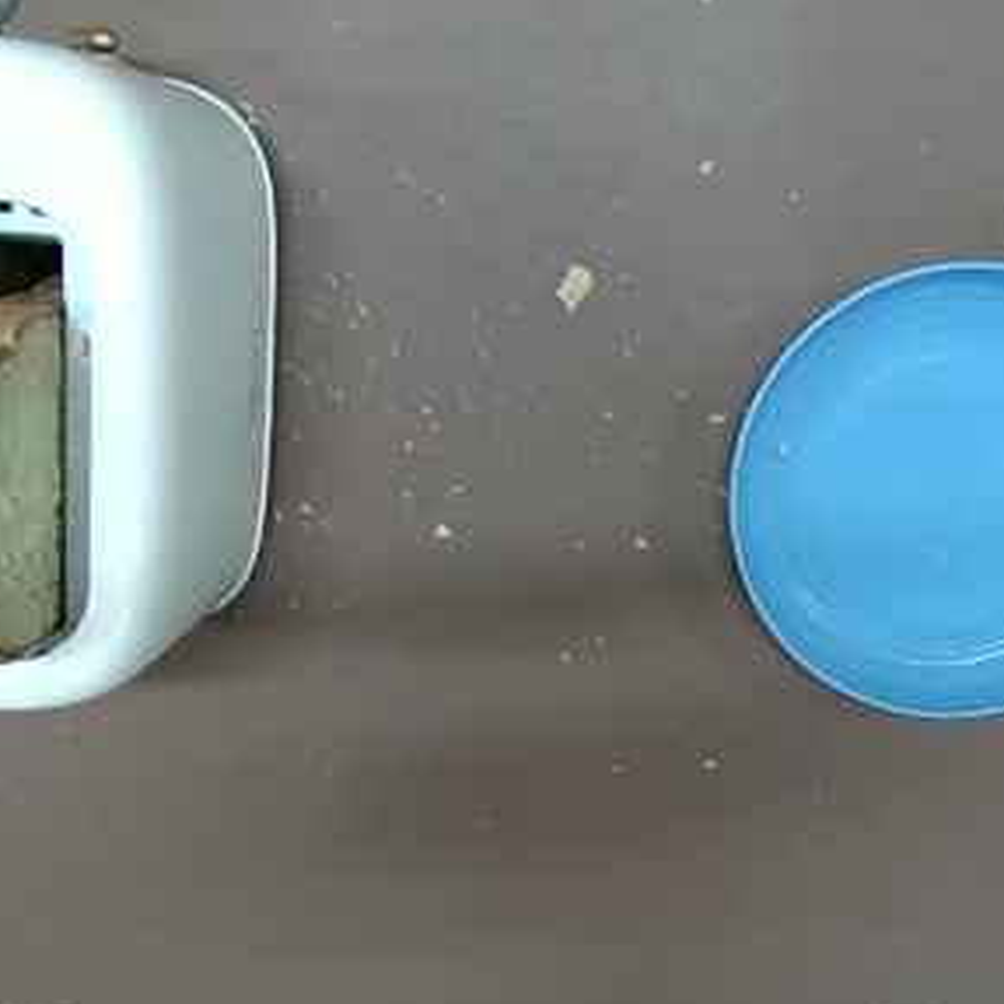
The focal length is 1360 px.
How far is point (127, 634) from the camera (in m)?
0.452
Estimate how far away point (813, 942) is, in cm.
64.9
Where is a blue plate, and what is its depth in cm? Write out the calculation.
Position in the image: (963, 470)
Endpoints: (962, 264), (962, 715)
Size in pixels = 715 - 264 = 451 px
Actual size ~ 19.8 cm
Depth = focal length * actual size / size in pixels = 1360 * 19.8 / 451 = 59.7 cm
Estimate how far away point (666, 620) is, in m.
0.616
